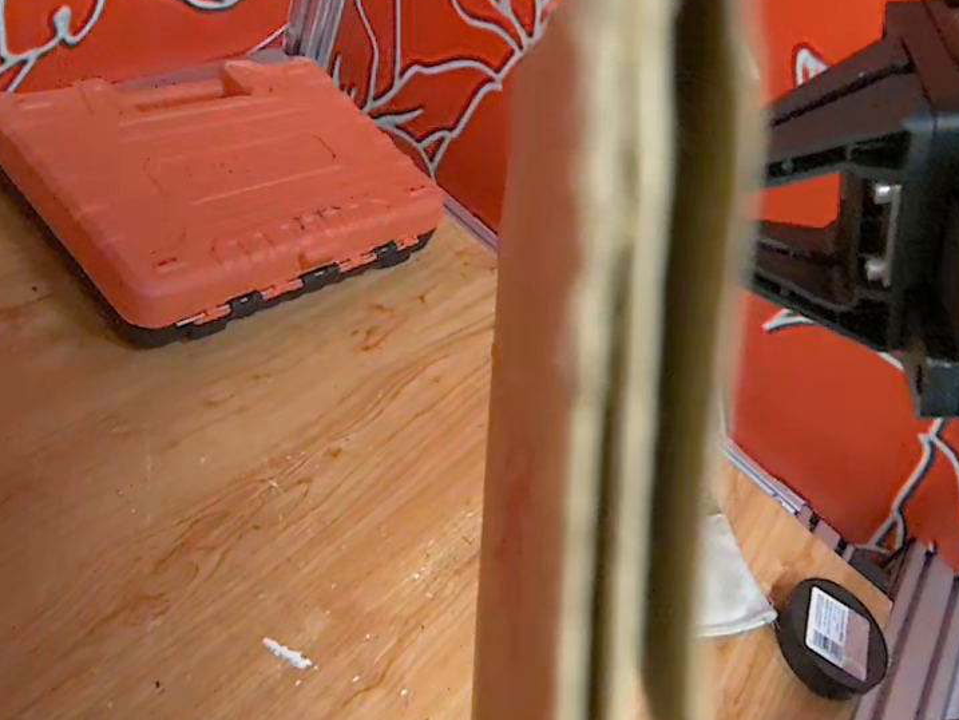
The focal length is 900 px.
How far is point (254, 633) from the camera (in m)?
0.487
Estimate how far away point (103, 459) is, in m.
0.513
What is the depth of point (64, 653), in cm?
43.9
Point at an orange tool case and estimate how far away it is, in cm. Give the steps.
Position in the image: (220, 189)
Edges: (44, 224), (416, 164)
Apparent size = √((416 - 44)² + (224 - 164)²) = 377 px
True size ≈ 27.2 cm
Distance = focal length · true size / apparent size = 900 · 27.2 / 377 = 64.9 cm
